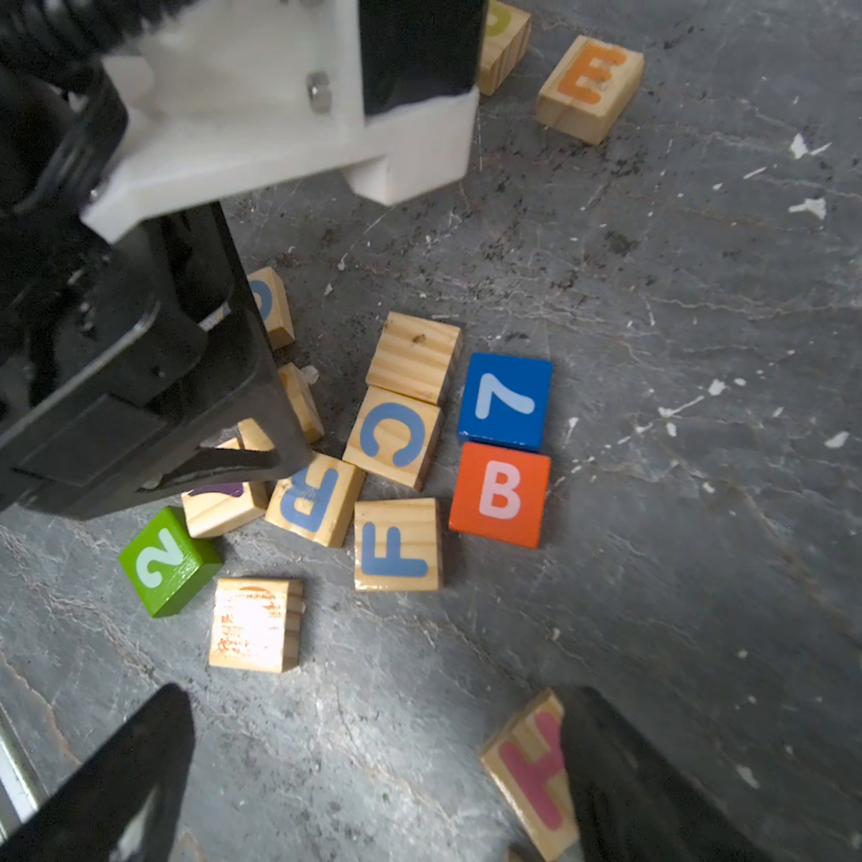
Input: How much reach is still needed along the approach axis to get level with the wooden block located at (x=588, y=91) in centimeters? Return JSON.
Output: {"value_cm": 16.7}
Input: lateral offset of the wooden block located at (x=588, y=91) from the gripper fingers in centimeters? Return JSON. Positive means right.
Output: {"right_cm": 8.0}
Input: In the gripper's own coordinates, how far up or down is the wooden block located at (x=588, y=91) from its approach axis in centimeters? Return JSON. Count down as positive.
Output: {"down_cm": -11.5}
